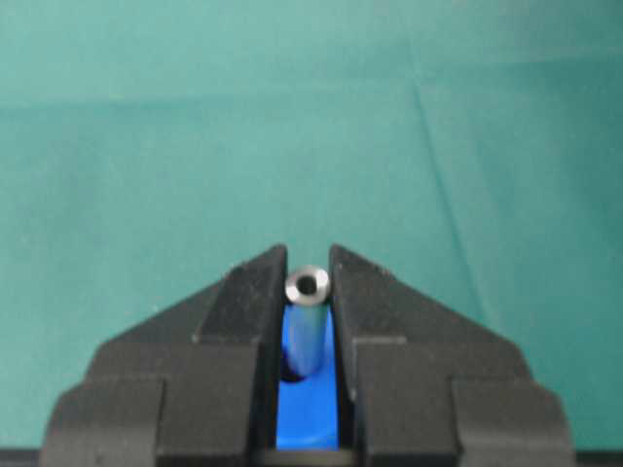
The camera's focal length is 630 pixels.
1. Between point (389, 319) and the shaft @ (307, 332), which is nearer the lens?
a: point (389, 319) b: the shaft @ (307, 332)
a
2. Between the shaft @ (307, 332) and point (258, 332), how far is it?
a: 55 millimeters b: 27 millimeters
a
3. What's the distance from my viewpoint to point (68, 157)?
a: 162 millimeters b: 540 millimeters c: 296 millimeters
c
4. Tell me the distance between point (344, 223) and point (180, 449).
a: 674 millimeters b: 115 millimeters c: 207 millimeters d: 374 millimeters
c
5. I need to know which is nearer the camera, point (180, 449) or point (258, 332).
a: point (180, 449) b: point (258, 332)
a
